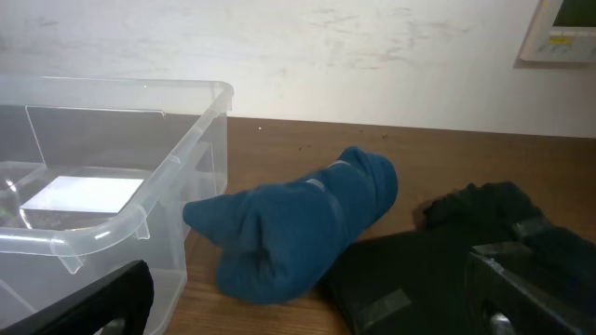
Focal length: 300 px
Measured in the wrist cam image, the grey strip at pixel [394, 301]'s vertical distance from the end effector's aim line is 4.2 inches down.
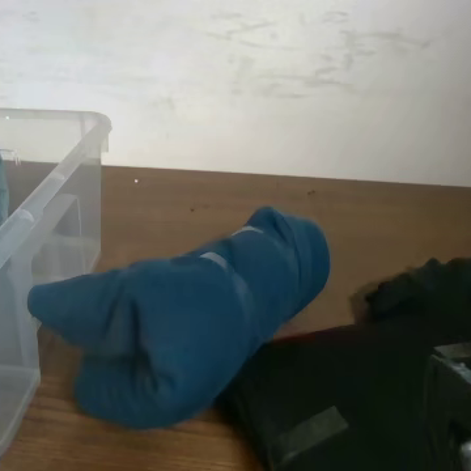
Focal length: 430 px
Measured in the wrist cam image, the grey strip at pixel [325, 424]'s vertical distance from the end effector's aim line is 4.2 inches down.
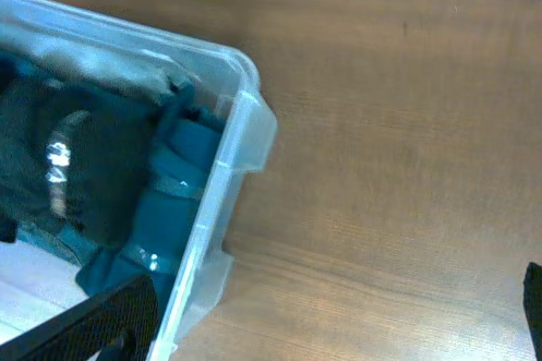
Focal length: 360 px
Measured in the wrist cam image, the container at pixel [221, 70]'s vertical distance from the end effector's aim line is 0.6 inches up.
